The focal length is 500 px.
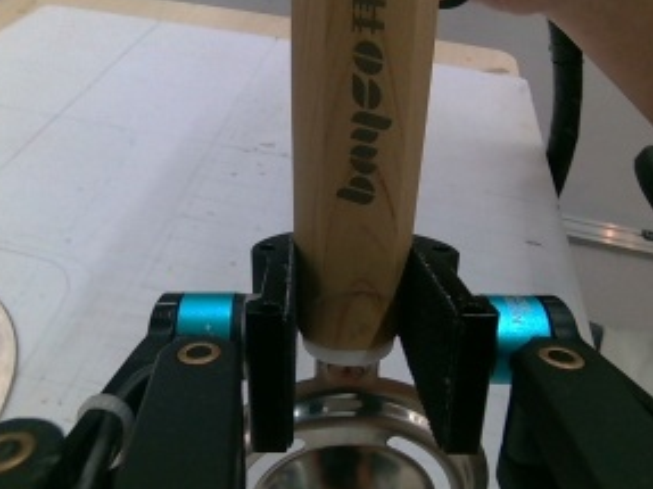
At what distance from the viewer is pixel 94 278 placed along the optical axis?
263 millimetres

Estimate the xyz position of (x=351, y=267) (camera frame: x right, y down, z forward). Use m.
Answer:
(0.004, 0.004, 0.085)

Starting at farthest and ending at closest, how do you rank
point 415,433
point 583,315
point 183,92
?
point 183,92
point 583,315
point 415,433

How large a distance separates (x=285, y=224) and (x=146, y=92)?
7.65 inches

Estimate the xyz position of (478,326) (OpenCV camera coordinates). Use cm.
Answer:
(2.2, 1.2, 7.2)

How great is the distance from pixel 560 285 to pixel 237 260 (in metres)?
0.190

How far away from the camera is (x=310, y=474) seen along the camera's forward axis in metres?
0.092

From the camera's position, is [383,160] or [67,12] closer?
[383,160]

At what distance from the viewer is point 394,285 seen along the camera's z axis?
3.41 inches

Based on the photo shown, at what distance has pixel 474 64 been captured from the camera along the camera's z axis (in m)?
0.524

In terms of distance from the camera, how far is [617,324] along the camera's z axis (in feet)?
3.856

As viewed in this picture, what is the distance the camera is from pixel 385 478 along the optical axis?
0.303 ft

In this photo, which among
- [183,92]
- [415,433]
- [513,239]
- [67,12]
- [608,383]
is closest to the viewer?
[608,383]

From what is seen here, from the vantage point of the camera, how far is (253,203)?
0.320 m

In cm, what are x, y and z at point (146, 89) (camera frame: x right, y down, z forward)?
(-15.1, -13.0, 40.8)

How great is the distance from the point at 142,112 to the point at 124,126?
2.3cm

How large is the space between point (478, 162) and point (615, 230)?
1217 mm

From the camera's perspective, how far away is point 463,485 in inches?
3.76

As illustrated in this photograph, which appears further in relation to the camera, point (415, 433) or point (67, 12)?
point (67, 12)

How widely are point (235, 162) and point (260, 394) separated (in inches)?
11.35

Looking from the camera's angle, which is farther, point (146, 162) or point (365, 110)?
point (146, 162)

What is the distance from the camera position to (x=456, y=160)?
14.88 inches

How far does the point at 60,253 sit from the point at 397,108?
10.10 inches
